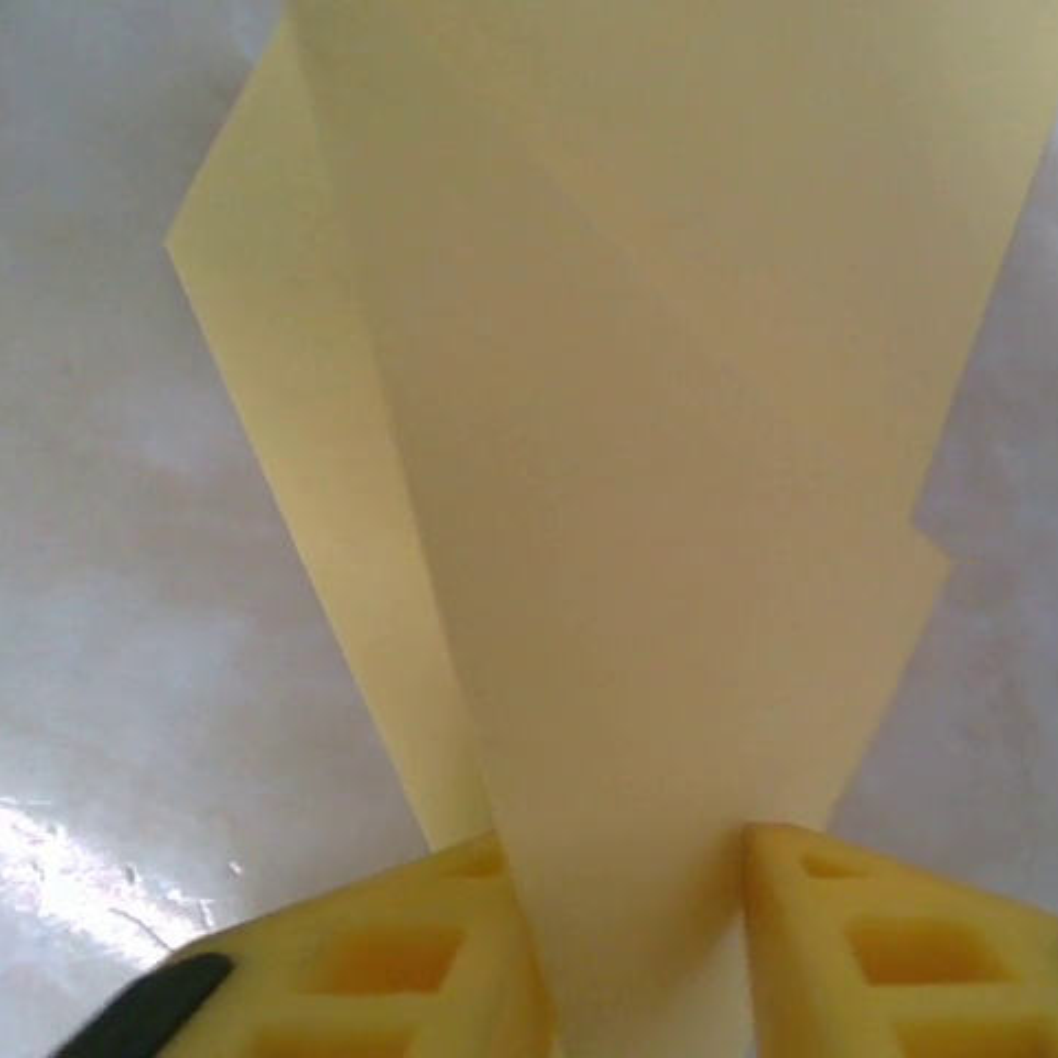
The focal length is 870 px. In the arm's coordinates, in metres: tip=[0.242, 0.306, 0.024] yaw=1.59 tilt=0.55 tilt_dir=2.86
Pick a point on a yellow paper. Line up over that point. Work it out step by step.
Yellow paper: at (256, 241)
Going straight down, the gripper lands at: (630, 826)
Offset right in the picture ≈ -0.046 m
Offset up in the picture ≈ 0.072 m
Picture right, in the arm's axes = (cos(yaw), sin(yaw)) = (cos(1.59), sin(1.59)) = (-0.019, 1.000)
Picture up, in the arm's axes = (-sin(yaw), cos(yaw)) = (-1.000, -0.019)
Move = offset right × picture right + offset up × picture up = -0.046 × (-0.019, 1.000) + 0.072 × (-1.000, -0.019) = (-0.071, -0.047) m
Goal = tip + move = (0.242, 0.306) + (-0.071, -0.047) = (0.171, 0.259) m
Length of the move = √((-0.071)² + (-0.047)²) = 0.085 m
Lined up already (within 0.02 m)? 0.085 ≥ 0.02, so no
